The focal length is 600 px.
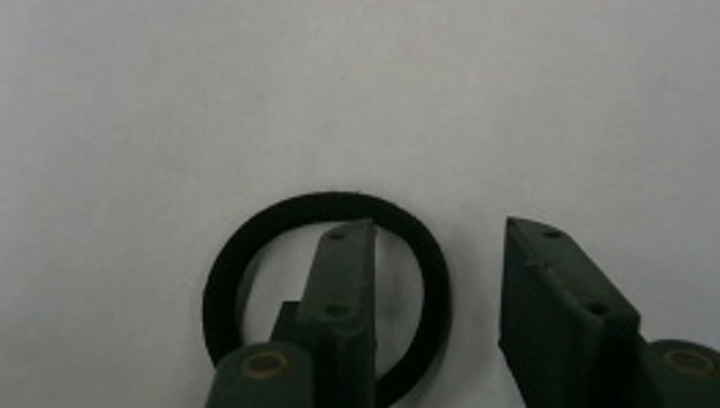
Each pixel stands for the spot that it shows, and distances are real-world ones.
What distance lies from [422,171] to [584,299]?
5.3cm

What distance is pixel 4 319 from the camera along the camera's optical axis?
0.122m

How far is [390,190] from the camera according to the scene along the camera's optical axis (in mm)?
119

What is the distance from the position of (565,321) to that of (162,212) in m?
0.083

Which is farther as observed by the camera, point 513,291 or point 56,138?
point 56,138

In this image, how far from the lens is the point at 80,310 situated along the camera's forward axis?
121mm

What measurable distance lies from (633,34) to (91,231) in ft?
0.384

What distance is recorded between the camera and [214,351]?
0.114m

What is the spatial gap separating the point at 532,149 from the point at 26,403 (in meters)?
0.113

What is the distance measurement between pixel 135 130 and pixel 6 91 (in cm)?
2.9

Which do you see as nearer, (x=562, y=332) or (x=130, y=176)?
(x=562, y=332)

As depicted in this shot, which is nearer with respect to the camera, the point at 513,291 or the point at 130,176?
the point at 513,291

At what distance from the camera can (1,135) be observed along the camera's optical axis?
127mm

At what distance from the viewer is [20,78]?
0.421ft

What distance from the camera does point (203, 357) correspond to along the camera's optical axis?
118 mm

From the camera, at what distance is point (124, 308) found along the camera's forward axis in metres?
0.120

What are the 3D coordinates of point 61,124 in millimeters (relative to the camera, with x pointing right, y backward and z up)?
(-61, -126, 16)

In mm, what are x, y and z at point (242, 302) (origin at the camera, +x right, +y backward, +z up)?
(-23, -118, -20)

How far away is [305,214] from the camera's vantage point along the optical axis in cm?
11.7

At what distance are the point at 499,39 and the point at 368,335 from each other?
7.4 centimetres

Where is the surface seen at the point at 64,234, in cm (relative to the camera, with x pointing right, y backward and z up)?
(-6.0, -12.3, -0.6)
